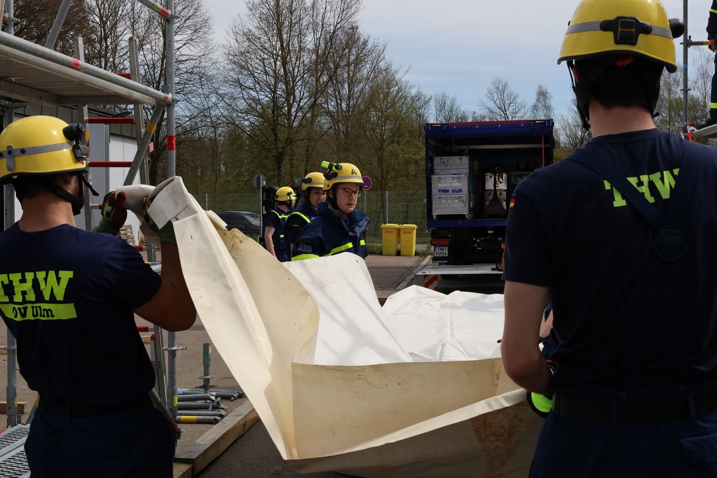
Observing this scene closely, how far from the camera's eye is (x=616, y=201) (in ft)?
5.76

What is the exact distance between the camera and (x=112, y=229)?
119 inches

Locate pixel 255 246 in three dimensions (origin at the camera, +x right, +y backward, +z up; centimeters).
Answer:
(-49, -348, -4)

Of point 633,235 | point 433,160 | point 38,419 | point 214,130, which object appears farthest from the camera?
point 214,130

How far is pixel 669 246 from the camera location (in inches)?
68.2

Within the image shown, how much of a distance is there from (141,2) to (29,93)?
3.07ft

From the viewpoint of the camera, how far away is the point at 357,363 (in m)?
3.95

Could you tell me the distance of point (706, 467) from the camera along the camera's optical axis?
180cm

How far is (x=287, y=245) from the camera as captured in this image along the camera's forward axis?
9.59m

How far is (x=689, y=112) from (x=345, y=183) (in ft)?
92.5

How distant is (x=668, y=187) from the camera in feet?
5.84

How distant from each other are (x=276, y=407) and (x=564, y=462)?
4.54 ft

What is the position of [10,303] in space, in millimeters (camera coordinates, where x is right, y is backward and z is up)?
(-1181, -2534, -217)

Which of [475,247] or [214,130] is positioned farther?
[214,130]

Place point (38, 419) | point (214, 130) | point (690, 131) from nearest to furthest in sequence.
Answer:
point (38, 419) < point (690, 131) < point (214, 130)

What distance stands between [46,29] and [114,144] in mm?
4122

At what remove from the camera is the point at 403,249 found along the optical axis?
24.1 m

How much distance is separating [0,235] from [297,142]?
25.6 metres

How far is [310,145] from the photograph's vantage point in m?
28.0

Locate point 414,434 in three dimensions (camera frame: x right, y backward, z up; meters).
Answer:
(0.21, -2.72, -0.72)

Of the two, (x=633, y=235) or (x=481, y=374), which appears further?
(x=481, y=374)

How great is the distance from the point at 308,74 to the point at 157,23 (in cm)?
593
